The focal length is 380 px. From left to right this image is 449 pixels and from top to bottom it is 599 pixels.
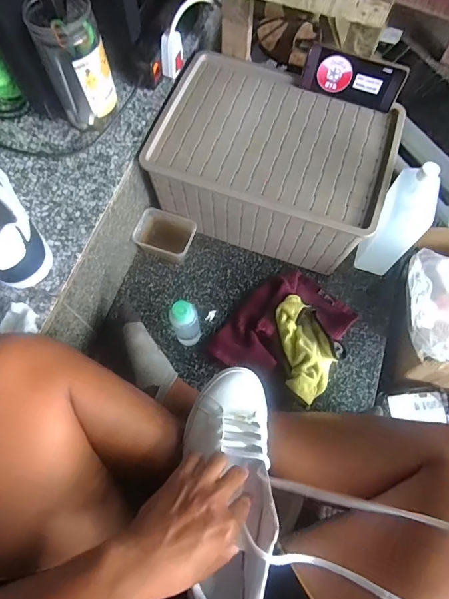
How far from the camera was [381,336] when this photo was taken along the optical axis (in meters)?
0.712

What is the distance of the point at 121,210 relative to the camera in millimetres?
636

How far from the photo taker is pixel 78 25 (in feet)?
1.639

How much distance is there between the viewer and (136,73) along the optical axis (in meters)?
0.646

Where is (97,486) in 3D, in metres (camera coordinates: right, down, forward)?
(-0.145, 0.213, 0.439)

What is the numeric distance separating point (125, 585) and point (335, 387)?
0.456 metres

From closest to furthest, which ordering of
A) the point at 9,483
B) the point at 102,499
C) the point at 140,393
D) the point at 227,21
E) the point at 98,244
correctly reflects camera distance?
the point at 9,483 → the point at 102,499 → the point at 140,393 → the point at 98,244 → the point at 227,21

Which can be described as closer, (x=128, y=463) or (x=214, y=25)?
(x=128, y=463)

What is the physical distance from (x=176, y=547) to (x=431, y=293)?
500mm

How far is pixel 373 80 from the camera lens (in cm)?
64.3

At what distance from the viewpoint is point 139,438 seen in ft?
1.530

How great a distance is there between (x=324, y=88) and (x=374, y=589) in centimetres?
72.7

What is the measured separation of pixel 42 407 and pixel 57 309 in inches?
6.51

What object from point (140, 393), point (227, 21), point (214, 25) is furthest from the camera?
point (214, 25)

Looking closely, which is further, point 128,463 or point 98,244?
point 98,244

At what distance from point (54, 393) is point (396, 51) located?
34.39 inches

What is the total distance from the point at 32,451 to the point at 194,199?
1.462 ft

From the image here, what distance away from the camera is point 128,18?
59.6 cm

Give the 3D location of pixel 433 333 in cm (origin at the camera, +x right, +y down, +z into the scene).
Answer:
(33.0, 5.4, 60.7)

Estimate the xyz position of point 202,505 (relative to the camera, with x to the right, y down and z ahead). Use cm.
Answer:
(-2.0, 19.5, 36.3)

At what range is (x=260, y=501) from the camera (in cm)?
45.8

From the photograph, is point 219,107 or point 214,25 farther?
point 214,25

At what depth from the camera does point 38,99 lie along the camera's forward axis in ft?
1.971
